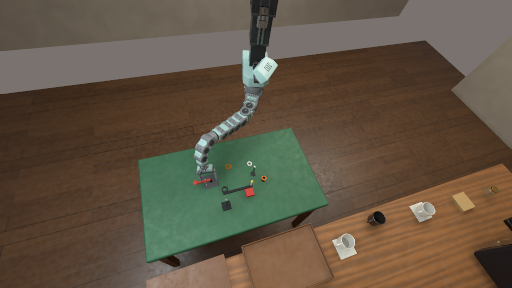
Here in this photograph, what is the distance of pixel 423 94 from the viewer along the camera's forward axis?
13.261 feet

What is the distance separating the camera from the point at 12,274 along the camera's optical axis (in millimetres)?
2083

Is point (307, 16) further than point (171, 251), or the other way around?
point (307, 16)

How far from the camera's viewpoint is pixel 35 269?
212.1 cm

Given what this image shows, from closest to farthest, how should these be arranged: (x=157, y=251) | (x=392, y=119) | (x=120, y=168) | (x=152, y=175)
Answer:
1. (x=157, y=251)
2. (x=152, y=175)
3. (x=120, y=168)
4. (x=392, y=119)

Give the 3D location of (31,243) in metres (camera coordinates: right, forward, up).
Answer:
(-2.166, 2.226, -0.960)

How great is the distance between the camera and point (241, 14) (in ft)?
13.88

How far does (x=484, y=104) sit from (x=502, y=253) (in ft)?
10.84

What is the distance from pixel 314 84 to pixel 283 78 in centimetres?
53.1

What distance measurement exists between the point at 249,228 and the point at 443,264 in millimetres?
1463

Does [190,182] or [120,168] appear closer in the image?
[190,182]

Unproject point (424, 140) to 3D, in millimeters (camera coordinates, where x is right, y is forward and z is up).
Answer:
(2535, 3473, 53)

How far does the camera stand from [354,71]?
164.51 inches

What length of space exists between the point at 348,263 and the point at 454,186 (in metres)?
1.30

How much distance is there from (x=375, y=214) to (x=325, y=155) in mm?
1363

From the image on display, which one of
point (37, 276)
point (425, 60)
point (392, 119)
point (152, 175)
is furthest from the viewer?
point (425, 60)

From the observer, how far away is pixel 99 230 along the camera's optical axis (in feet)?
7.71

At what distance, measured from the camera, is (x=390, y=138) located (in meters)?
3.42

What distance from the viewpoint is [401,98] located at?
392.4 cm

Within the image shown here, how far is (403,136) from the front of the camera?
347.0 cm

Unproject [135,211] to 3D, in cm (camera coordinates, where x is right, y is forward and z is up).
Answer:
(-129.8, 248.6, -72.7)

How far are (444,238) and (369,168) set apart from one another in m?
1.35

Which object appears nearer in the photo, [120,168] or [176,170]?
[176,170]
